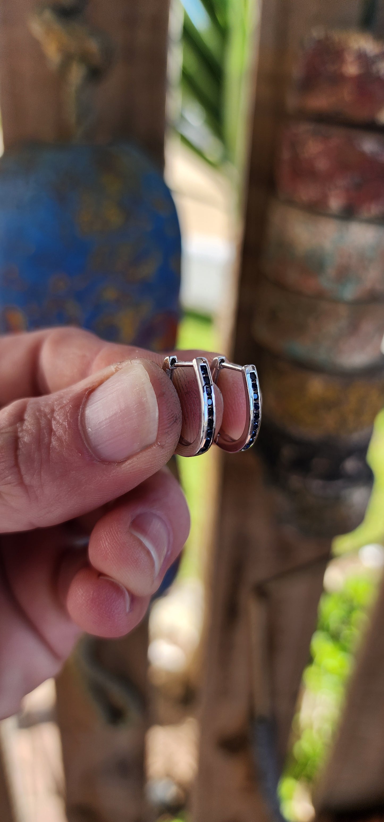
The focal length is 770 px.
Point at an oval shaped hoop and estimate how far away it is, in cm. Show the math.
Location: (205, 404)
Endpoints: (192, 360), (203, 453)
Span in pixels = √((203 - 192)² + (453 - 360)²) = 94 px
True span ≈ 1.4 cm
Depth = focal length × true span / span in pixels = 770 × 1.4 / 94 = 11.5 cm
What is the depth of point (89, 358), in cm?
13.3
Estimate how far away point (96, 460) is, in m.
0.111
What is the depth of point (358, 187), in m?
0.149
